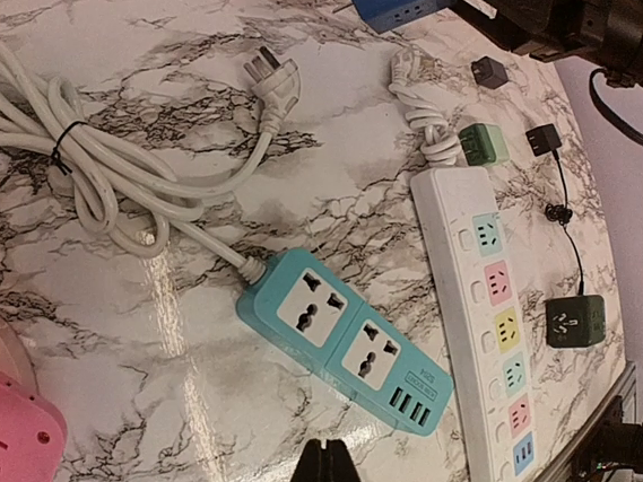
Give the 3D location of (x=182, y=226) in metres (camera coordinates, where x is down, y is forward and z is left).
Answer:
(-0.009, 0.204, 0.078)

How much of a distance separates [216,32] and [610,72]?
0.269m

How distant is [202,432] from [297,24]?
1.025 feet

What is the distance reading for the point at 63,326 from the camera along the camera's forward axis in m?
0.170

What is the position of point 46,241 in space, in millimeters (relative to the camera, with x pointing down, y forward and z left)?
(-2, 174, 152)

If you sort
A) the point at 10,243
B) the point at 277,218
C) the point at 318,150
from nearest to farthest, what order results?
the point at 10,243 → the point at 277,218 → the point at 318,150

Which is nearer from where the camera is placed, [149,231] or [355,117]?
[149,231]

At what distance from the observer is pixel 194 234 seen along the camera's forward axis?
0.208 m

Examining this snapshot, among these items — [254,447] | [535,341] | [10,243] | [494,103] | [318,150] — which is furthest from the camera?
[494,103]

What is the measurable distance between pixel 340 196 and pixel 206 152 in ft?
0.325

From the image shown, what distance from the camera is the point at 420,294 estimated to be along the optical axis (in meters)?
0.291

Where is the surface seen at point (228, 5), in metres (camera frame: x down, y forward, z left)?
(-0.189, 0.259, 0.074)

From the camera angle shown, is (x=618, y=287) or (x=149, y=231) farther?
(x=618, y=287)

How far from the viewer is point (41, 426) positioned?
0.393 ft

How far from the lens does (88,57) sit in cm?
20.1

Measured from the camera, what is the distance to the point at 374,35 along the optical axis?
330 millimetres

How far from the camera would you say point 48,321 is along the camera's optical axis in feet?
0.546

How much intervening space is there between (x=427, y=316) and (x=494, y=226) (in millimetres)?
99

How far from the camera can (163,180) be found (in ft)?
0.617

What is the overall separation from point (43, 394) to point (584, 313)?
1.536ft

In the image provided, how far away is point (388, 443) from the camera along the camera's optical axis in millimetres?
251

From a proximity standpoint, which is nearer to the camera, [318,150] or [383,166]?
[318,150]

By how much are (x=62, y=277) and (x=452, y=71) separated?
0.408 meters
